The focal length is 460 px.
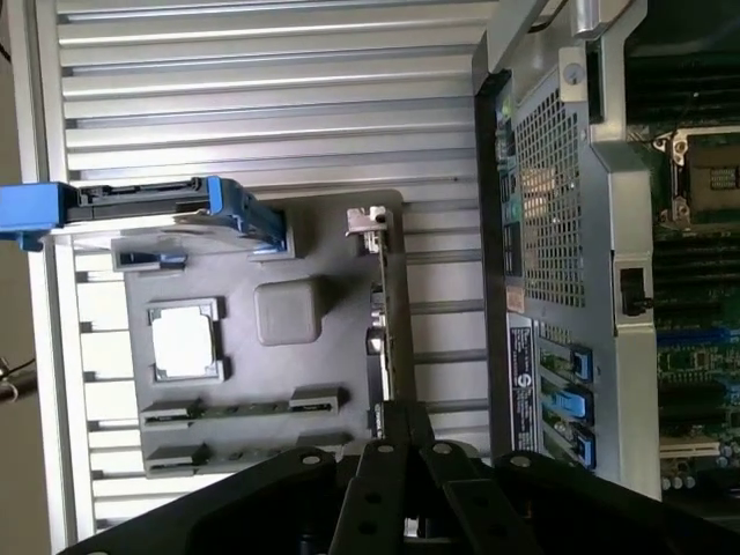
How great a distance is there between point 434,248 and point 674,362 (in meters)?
0.20

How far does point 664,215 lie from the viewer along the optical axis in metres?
0.34

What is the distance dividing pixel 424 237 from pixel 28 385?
0.54m

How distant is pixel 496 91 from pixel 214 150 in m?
0.22

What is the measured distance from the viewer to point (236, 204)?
0.650 feet

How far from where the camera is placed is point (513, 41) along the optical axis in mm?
255

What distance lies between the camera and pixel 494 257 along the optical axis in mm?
339

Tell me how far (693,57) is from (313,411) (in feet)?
1.24

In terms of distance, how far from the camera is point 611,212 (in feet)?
0.61

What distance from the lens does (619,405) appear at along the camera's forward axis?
0.19 meters

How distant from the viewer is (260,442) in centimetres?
35.2

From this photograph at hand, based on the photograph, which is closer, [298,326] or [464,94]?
[298,326]

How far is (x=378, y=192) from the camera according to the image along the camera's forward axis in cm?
35.0

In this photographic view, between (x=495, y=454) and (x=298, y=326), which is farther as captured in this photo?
(x=495, y=454)

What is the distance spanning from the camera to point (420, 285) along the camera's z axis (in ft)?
1.18

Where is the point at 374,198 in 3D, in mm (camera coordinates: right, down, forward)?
(4, -65, 349)

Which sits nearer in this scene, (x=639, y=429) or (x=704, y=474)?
(x=639, y=429)

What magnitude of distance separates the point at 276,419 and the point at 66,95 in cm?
30.4

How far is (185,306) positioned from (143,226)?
5.75 inches

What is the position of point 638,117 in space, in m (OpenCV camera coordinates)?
(0.199, -0.122, 0.332)

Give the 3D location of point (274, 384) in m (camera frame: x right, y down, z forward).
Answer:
(-0.073, 0.078, 0.350)
